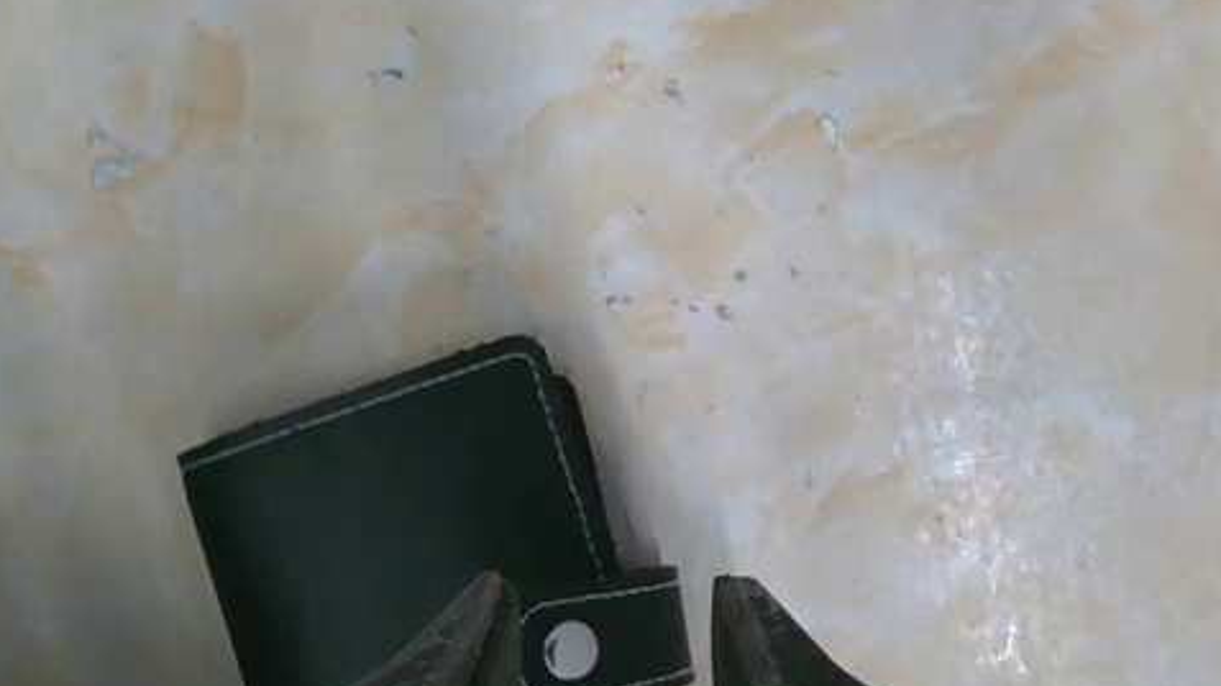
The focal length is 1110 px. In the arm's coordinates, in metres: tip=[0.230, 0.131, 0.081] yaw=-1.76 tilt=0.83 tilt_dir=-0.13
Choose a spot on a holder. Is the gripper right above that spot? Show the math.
Holder: pixel (385, 513)
Going straight down, the gripper lands at: (648, 532)
Gap right in the image ≈ -0.048 m
Gap up in the image ≈ 0.004 m
Image right, in the arm's axes = (cos(yaw), sin(yaw)) = (cos(-1.76), sin(-1.76)) = (-0.188, -0.982)
Image up, in the arm's axes = (-sin(yaw), cos(yaw)) = (0.982, -0.188)
Move = gap right × image right + gap up × image up = -0.048 × (-0.188, -0.982) + 0.004 × (0.982, -0.188) = (0.013, 0.046) m
Goal = tip + move = (0.230, 0.131) + (0.013, 0.046) = (0.243, 0.177) m
Length of the move = √(0.013² + 0.046²) = 0.048 m
Lined up (within 0.02 m)? 0.048 ≥ 0.02, so no
